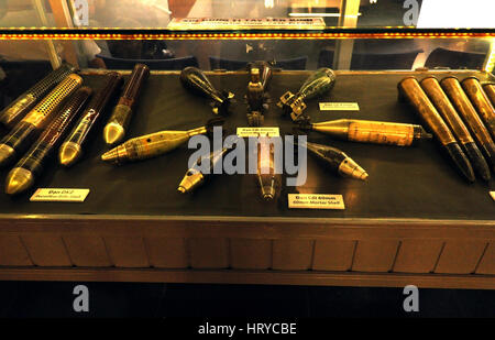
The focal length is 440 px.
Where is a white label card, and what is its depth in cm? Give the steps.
Pixel: (59, 195)
Edge pixels: (31, 196), (87, 195)
Apparent size = √((87 - 31)² + (196 - 195)²) = 56 px
Physical size ≈ 14.5 cm
Distance from the camera = focal length · physical size / apparent size = 440 · 14.5 / 56 = 113.9 cm
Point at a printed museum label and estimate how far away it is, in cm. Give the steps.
Pixel: (246, 23)
Edge pixels: (167, 25), (325, 23)
Apparent size = √((325 - 167)² + (25 - 23)²) = 158 px
Physical size ≈ 45.1 cm
Distance from the camera = focal length · physical size / apparent size = 440 · 45.1 / 158 = 125.6 cm
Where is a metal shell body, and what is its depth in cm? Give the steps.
Pixel: (200, 84)
Edge pixels: (183, 70), (222, 101)
Apparent size = √((222 - 183)² + (101 - 70)²) = 50 px
Physical size ≈ 17.2 cm
Distance from the camera = focal length · physical size / apparent size = 440 · 17.2 / 50 = 151.4 cm
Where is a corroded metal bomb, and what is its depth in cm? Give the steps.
Pixel: (154, 143)
Edge pixels: (101, 160), (222, 122)
Apparent size = √((222 - 101)² + (160 - 122)²) = 127 px
Physical size ≈ 35.9 cm
Distance from the camera = focal length · physical size / apparent size = 440 · 35.9 / 127 = 124.4 cm
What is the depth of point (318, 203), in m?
1.120
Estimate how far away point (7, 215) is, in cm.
109.3
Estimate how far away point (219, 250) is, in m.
1.165
